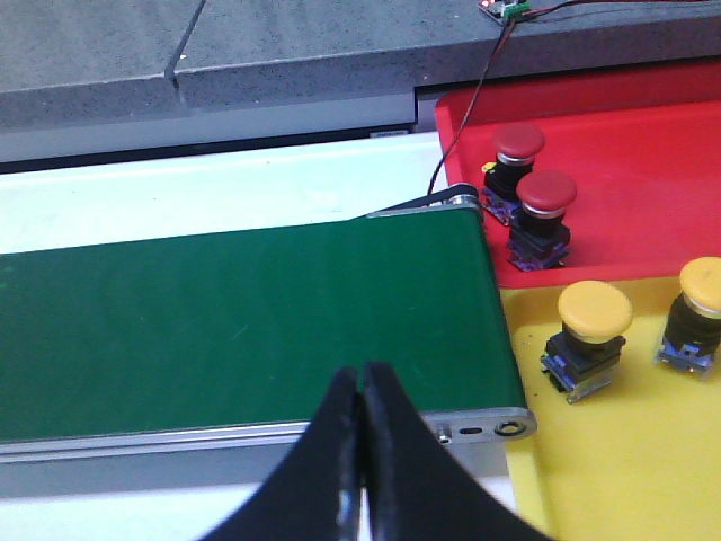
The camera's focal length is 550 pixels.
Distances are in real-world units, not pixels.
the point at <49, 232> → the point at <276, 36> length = 285 millimetres
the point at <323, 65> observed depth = 499 millimetres
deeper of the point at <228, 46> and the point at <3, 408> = The point at <228, 46>
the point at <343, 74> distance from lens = 506 millimetres
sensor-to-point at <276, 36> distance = 532 millimetres
